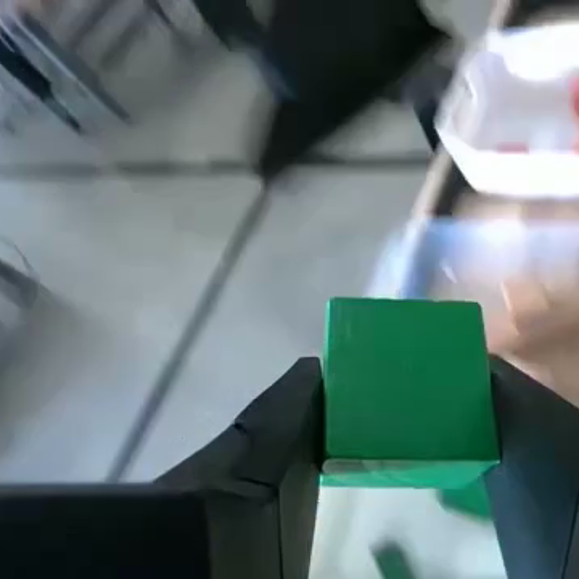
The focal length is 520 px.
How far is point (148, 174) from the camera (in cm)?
295.1
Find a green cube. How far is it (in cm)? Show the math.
Position in the image: (407, 383)
Edge pixels: (325, 393), (491, 393)
Size in pixels = 491 - 325 = 166 px
Real size ≈ 2.9 cm
Distance from the camera = focal length × real size / size in pixels = 520 × 2.9 / 166 = 9.1 cm
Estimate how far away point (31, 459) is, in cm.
206.0
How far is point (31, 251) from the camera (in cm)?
308.0
